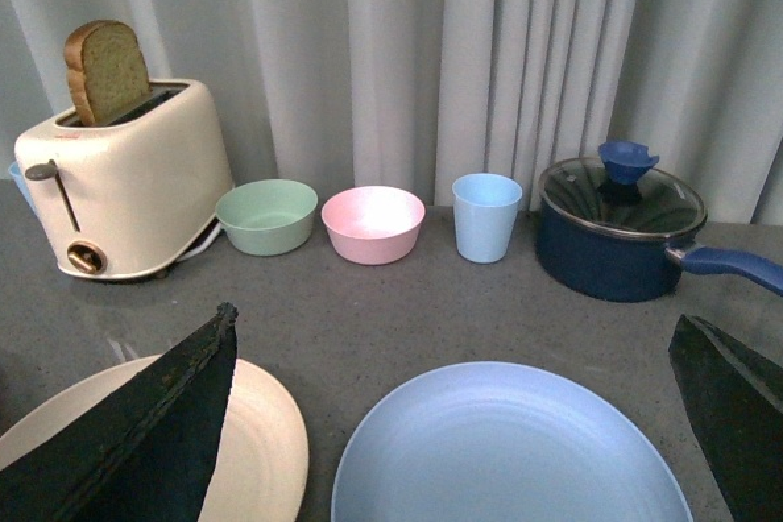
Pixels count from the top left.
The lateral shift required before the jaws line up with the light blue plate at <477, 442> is 4 centimeters to the right.
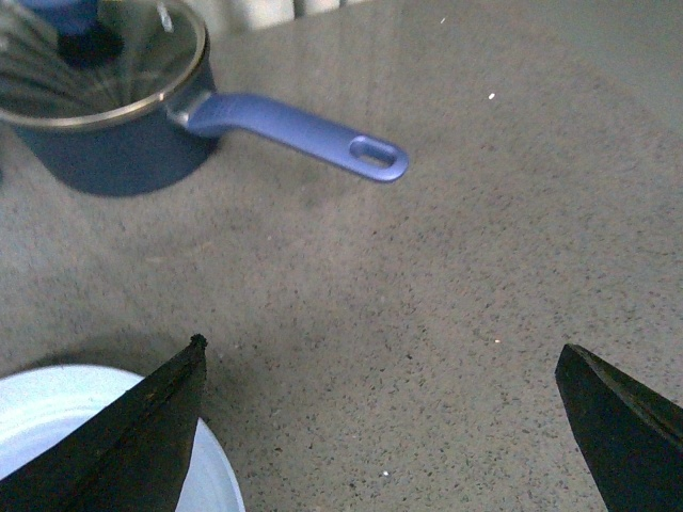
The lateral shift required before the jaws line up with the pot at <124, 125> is 15 centimeters to the left.
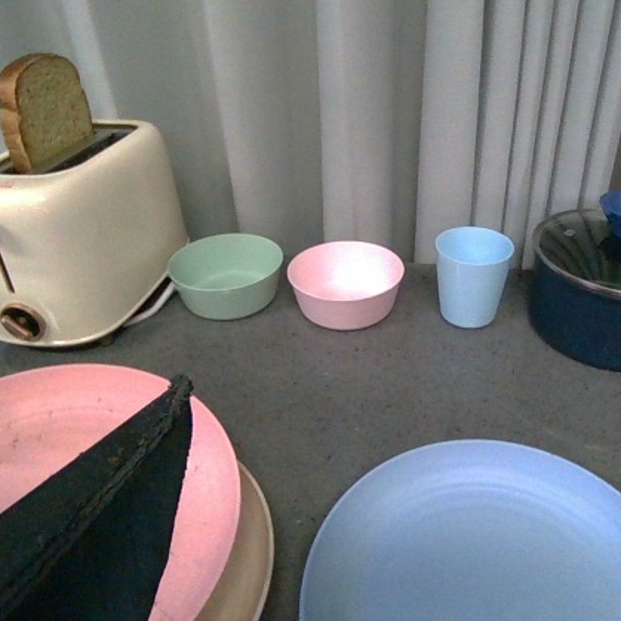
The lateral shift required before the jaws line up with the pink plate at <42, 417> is 24 centimeters to the left.
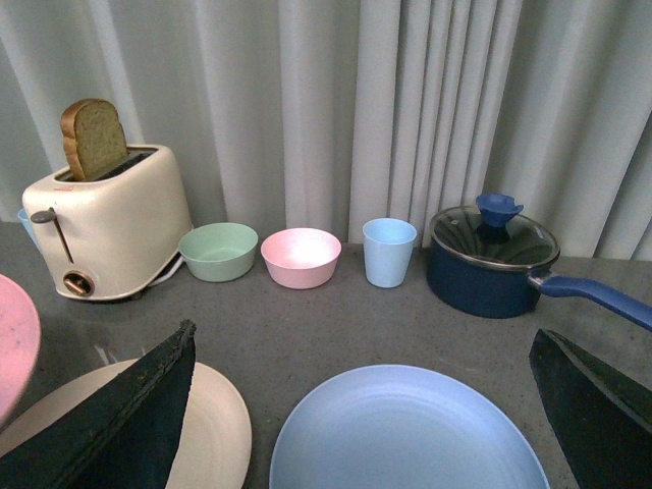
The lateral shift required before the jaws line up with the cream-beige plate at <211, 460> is 11 centimeters to the left.
